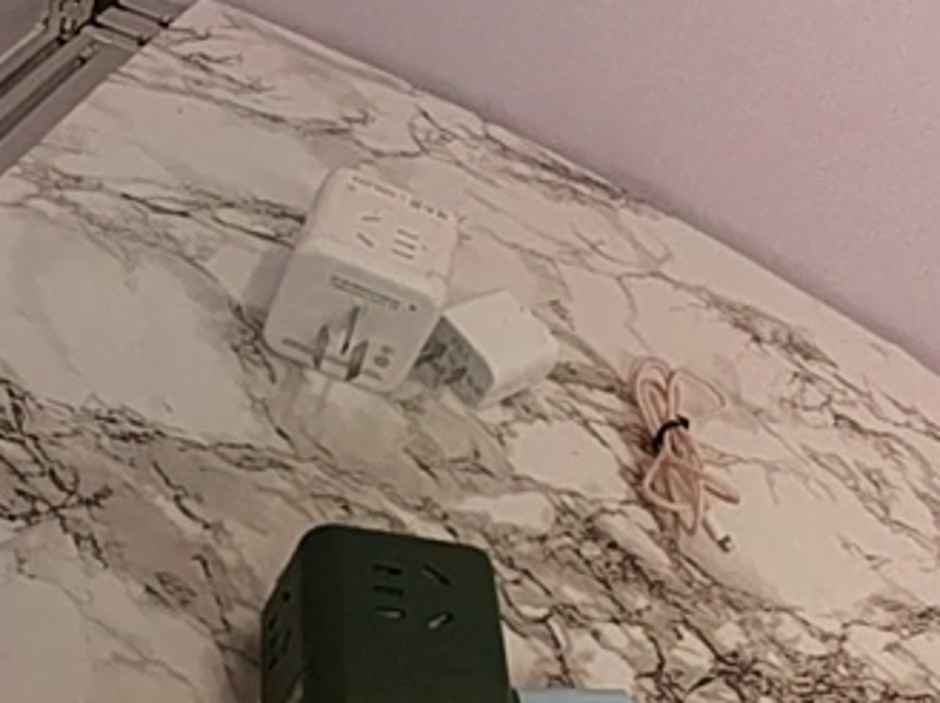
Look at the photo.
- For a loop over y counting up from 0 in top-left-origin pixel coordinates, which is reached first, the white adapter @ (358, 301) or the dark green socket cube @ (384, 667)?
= the white adapter
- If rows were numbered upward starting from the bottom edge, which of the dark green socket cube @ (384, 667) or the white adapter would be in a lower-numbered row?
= the dark green socket cube
